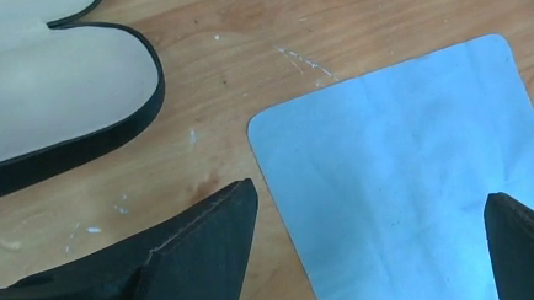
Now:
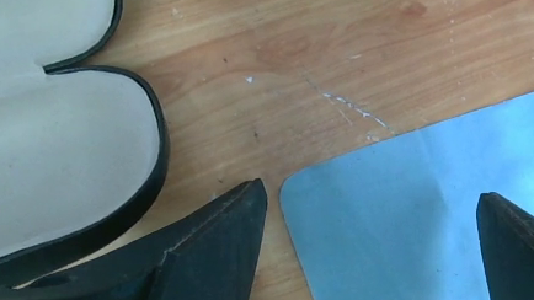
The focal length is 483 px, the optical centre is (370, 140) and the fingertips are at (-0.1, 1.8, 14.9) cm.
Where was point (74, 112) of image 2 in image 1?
[77, 60]
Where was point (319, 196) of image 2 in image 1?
[279, 131]
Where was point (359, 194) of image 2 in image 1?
[313, 129]
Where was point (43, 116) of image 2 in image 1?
[48, 64]
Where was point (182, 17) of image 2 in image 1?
out of view
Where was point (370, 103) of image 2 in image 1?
[317, 57]
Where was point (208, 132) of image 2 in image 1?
[185, 79]
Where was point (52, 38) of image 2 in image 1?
[51, 0]
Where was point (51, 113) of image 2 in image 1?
[55, 62]
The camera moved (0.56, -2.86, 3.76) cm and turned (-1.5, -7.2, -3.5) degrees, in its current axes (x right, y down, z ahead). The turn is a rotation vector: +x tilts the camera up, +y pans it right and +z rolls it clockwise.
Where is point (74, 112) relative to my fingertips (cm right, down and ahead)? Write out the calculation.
Same point in image 1: (77, 60)
Lens distortion: small
With the camera's turn undone = (77, 60) rotated by (1.5, 7.2, 3.5) degrees = (159, 37)
Shift in x = 159 - 74 = 85 px
Pixels from centre = 159 - 370 = -211 px
Depth = (focal length × move right - pixels from centre × move ahead) / shift = (483 × 0.56 - (-211) × 3.76) / 85 = (270.48 - (-793.36)) / 85 = 1063.84 / 85 = 12.5 cm
Right of the camera = (x - centre x) × depth / focal length = (74 - 370) × 12.5 / 483 = -7.7 cm
Down from the camera = (y - centre y) × depth / focal length = (112 - 140) × 12.5 / 483 = -0.7 cm
Offset = (right, down, depth) - fingertips = (-7.7, -0.7, 12.5) - (-0.1, 1.8, 14.9) = (-7.6, -2.5, -2.4) cm
Between the fingers? no
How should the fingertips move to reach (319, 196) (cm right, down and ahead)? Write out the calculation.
Same point in image 1: (279, 131)
Lens distortion: small
With the camera's turn undone = (279, 131) rotated by (1.5, 7.2, 3.5) degrees = (342, 115)
Shift in y = 115 - 196 = -81 px
Pixels from centre = 115 - 140 = -25 px
Depth = (focal length × move down - pixels from centre × move ahead) / shift = (483 × (-2.86) - (-25) × 3.76) / (-81) = (-1381.38 - (-94)) / (-81) = -1287.38 / (-81) = 15.9 cm
Right of the camera = (x - centre x) × depth / focal length = (319 - 370) × 15.9 / 483 = -1.7 cm
Down from the camera = (y - centre y) × depth / focal length = (196 - 140) × 15.9 / 483 = 1.8 cm
Offset = (right, down, depth) - fingertips = (-1.7, 1.8, 15.9) - (-0.1, 1.8, 14.9) = (-1.6, 0.0, 1.0) cm
Between the fingers? maybe
